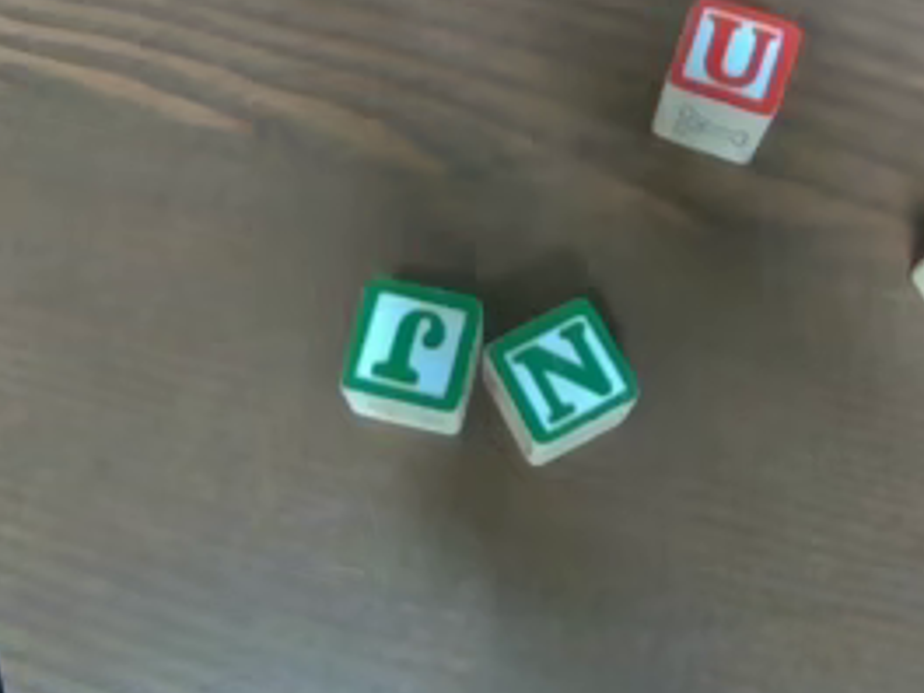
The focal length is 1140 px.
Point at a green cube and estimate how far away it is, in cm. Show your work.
Pixel: (418, 330)
Edge pixels: (397, 420), (430, 288)
Size in pixels = sqrt((430 - 397)^2 + (420 - 288)^2) = 136 px
Actual size ≈ 3.4 cm
Depth = focal length * actual size / size in pixels = 1140 * 3.4 / 136 = 28.5 cm
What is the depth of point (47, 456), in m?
0.302
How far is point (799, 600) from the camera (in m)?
0.291
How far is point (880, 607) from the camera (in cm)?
29.1
